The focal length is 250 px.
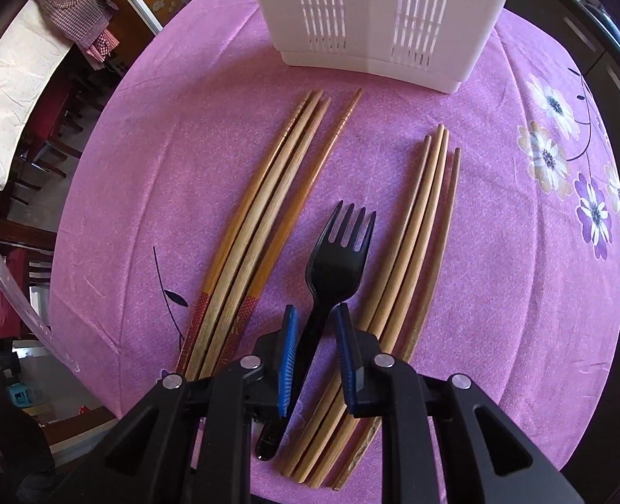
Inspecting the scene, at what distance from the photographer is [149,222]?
0.152 metres

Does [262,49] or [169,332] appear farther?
[262,49]

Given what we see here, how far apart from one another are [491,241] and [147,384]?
248 millimetres

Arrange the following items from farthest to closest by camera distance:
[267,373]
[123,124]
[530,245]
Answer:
[123,124] → [530,245] → [267,373]

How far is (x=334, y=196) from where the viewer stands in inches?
5.36

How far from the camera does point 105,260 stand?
0.514 ft

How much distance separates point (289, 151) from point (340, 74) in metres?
0.074

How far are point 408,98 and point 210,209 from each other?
14.8cm

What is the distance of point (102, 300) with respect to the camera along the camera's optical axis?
153 millimetres

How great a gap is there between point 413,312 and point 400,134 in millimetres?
103

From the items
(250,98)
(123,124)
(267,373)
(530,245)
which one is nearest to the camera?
(267,373)

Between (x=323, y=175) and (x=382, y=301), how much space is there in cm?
7.5

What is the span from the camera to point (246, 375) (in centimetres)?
7.1

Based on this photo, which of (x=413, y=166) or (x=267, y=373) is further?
(x=413, y=166)

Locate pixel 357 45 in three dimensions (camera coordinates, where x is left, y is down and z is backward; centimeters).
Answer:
(-2.9, -12.8, -11.7)

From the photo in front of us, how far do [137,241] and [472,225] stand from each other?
0.717 ft

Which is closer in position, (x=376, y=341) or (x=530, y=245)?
(x=376, y=341)

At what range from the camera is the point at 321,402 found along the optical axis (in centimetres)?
12.0

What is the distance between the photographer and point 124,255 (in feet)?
0.503

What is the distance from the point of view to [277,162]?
141 millimetres

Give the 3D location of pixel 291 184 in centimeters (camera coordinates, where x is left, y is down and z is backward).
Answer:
(1.1, -3.9, -14.1)

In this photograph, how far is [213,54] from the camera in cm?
17.0

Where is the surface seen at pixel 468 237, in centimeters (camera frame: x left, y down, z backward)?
(-8.9, -0.8, -12.3)
